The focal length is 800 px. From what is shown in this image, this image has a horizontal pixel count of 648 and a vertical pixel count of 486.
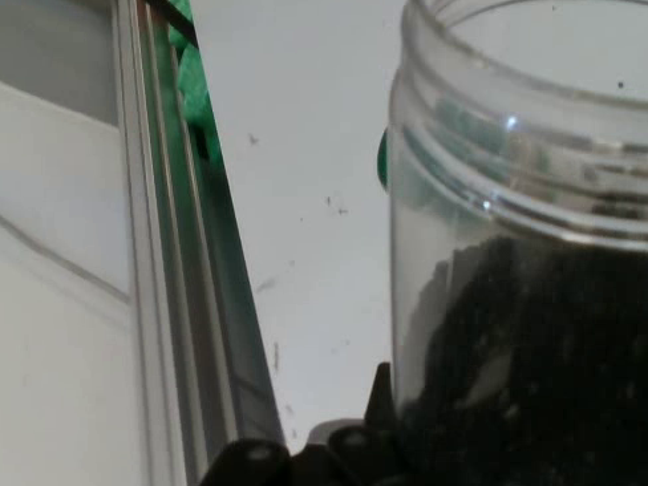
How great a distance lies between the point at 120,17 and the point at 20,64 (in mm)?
177

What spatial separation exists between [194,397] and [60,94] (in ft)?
1.417

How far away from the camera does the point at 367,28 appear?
0.500 m

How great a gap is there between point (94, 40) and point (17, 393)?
51.9cm

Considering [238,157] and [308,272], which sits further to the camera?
[238,157]

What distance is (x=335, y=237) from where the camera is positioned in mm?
464

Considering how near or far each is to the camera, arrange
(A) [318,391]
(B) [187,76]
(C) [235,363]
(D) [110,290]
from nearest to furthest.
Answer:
(A) [318,391] < (C) [235,363] < (D) [110,290] < (B) [187,76]

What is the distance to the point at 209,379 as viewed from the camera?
62.6 centimetres

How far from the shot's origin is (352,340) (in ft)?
1.392

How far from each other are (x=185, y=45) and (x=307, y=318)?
56.5 centimetres

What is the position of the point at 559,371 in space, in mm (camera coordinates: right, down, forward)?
(35, 19, 119)

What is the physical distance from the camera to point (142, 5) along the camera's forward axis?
100.0 centimetres

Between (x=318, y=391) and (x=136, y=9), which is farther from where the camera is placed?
(x=136, y=9)

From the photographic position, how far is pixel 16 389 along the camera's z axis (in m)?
0.618

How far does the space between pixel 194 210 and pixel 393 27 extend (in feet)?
1.148

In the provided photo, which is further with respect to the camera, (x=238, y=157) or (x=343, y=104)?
(x=238, y=157)

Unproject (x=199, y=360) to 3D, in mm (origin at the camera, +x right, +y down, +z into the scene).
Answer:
(-97, 92, 633)

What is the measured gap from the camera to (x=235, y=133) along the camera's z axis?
612mm

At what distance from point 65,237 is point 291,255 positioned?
0.328m

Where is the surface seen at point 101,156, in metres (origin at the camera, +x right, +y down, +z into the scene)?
(-0.231, -0.090, 0.854)

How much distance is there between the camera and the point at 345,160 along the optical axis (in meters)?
0.478

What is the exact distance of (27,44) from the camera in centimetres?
90.4

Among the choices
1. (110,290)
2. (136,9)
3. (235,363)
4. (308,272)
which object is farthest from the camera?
(136,9)
